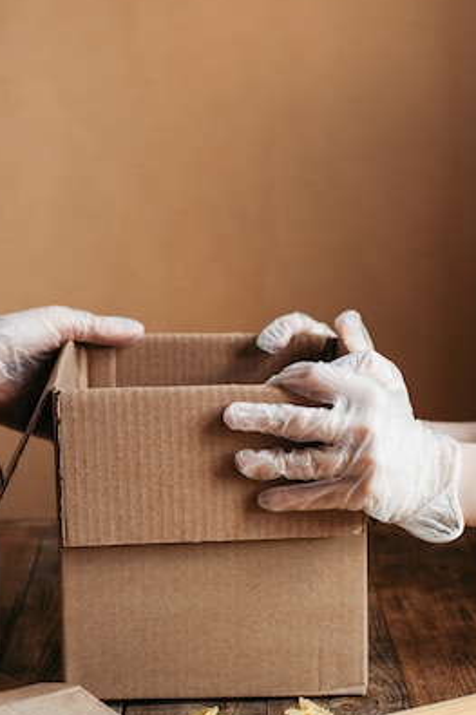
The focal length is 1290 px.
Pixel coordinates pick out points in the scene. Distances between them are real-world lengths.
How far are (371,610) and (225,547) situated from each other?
340mm

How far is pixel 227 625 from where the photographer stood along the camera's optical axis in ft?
3.69

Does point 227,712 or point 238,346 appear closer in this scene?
point 227,712

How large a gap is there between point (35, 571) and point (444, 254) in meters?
0.70

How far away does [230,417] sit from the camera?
3.45 ft

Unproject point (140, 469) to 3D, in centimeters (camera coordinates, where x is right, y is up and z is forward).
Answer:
(-8, -9, 107)

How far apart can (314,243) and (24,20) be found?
49 cm

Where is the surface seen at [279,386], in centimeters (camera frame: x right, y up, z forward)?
(4, -2, 109)

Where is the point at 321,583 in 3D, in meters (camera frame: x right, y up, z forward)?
(0.07, -0.20, 1.13)

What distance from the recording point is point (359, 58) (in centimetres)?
175

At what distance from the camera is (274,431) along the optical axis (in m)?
1.07

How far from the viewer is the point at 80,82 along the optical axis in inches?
68.9

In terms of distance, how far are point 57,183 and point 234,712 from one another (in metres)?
0.88

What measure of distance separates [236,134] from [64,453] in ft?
2.66

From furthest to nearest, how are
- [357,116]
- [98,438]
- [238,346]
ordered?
1. [357,116]
2. [238,346]
3. [98,438]

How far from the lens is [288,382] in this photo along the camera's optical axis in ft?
3.57

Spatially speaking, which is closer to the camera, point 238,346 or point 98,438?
point 98,438

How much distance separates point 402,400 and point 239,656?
0.27 m

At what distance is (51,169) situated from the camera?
1767mm

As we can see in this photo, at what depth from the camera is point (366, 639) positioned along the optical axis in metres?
1.14

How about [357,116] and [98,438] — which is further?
[357,116]

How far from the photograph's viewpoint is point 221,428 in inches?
42.2

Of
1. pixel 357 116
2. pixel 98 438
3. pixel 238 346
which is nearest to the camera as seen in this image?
pixel 98 438
